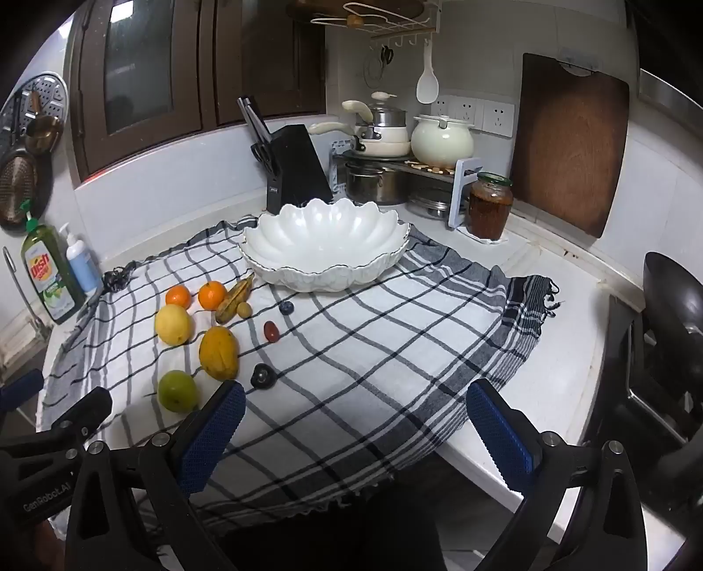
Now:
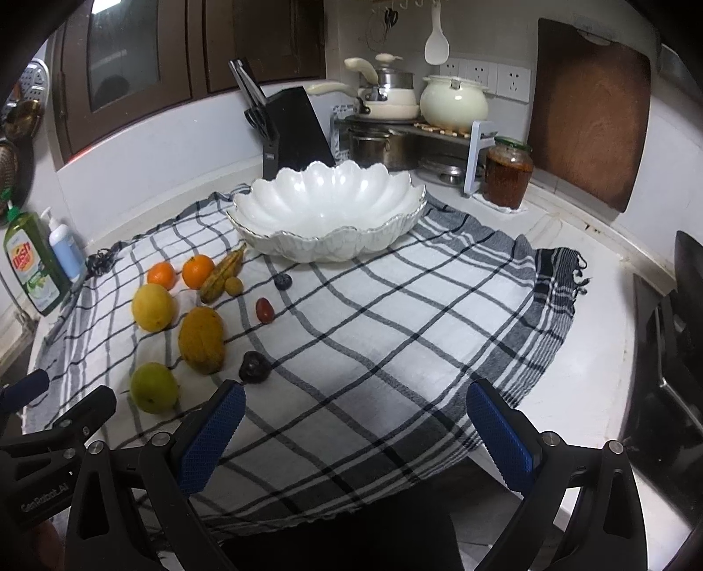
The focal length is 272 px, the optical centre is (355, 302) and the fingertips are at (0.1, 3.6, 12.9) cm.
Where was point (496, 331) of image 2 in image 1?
[464, 351]
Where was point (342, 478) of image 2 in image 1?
[332, 469]
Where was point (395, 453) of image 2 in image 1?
[376, 447]
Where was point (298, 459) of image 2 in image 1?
[297, 452]
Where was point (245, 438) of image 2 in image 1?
[254, 432]
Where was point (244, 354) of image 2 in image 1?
[255, 366]
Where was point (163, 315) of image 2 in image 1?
[183, 331]
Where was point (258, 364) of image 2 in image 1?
[266, 374]
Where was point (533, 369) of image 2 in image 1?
[494, 382]
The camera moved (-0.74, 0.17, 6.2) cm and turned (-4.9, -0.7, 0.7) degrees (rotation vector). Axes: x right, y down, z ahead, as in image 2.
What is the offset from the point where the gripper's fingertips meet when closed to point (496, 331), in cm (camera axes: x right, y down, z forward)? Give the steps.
In image 1: (464, 351)
Lens distortion: too large to triangulate
Estimated depth ~ 25.7 cm
Right of the camera ~ 14.8 cm
Down from the camera ~ 3.1 cm
Offset = (right, down, depth) - fingertips = (14.8, 3.1, 25.7) - (0.1, 3.6, 12.9) = (14.7, -0.5, 12.8) cm
Between the fingers? no
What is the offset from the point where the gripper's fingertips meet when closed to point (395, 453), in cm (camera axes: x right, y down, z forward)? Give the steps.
In image 1: (376, 447)
Lens distortion: large, but it has little effect on this depth
Without the rotation = (376, 447) rotated by (4.9, 0.7, -0.7) degrees = (380, 418)
Shift in y = 418 - 453 = -35 px
Pixels from centre = 418 - 302 = 116 px
Depth = (focal length * move down - pixels from centre * move ahead) / shift = (272 * 0.17 - 116 * 6.2) / (-35) = (46.24 - 719.2) / (-35) = -672.96 / (-35) = 19.2 cm
Right of the camera ~ 3.2 cm
Down from the camera ~ 12.1 cm
Offset = (right, down, depth) - fingertips = (3.2, 12.1, 19.2) - (0.1, 3.6, 12.9) = (3.1, 8.5, 6.3) cm
Between the fingers? no
